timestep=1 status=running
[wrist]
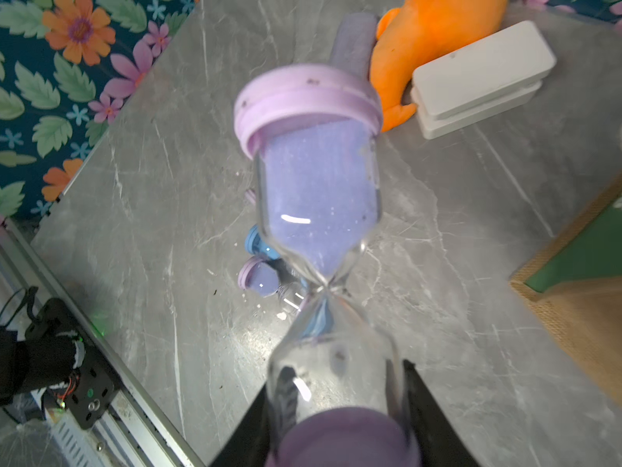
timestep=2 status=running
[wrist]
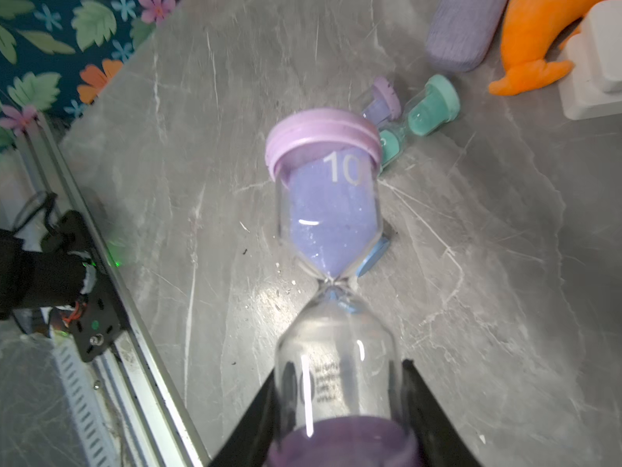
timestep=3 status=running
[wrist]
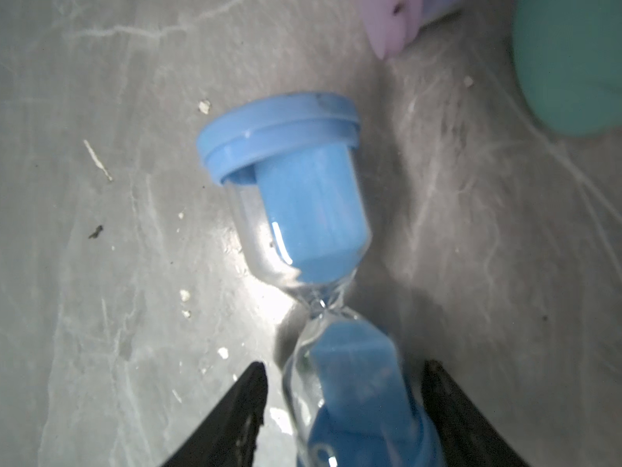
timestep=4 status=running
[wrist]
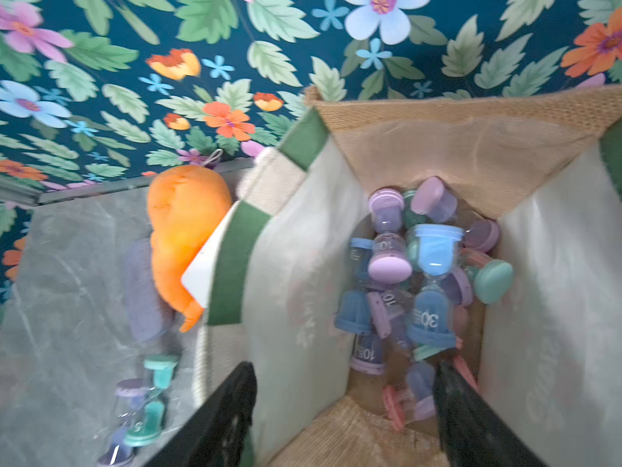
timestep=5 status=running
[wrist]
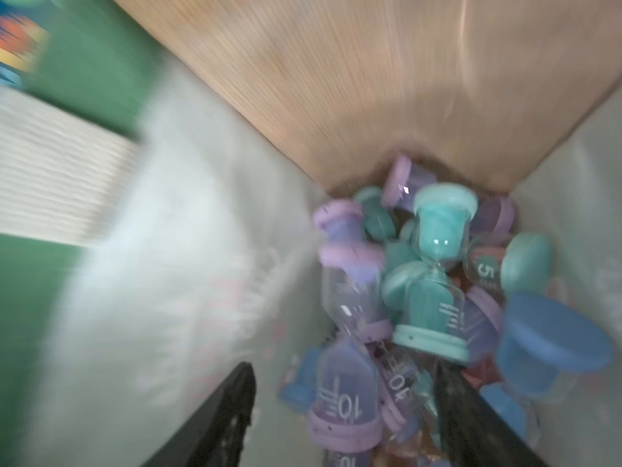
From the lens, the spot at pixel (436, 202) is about 16 cm away.
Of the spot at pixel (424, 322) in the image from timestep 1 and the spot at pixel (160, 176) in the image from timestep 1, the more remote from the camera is the spot at pixel (160, 176) in the image from timestep 1.
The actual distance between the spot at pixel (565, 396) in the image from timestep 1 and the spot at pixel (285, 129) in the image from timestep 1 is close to 36 cm.
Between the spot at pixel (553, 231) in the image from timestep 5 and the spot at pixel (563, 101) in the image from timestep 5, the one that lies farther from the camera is the spot at pixel (553, 231) in the image from timestep 5.
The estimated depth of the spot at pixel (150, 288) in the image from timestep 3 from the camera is 12 cm.
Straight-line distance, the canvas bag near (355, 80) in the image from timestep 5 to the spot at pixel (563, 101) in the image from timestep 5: 9 cm.
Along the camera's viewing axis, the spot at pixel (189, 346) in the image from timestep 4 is 43 cm out.
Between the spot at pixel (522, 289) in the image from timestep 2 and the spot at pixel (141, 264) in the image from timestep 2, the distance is 44 cm.
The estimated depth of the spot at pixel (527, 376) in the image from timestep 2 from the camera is 21 cm.
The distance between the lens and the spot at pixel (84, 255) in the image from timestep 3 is 12 cm.
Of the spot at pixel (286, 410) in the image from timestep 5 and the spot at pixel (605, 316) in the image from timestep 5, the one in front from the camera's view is the spot at pixel (605, 316) in the image from timestep 5.
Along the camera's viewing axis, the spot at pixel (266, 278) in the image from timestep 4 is 20 cm out.
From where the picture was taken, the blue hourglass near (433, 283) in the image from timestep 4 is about 26 cm away.
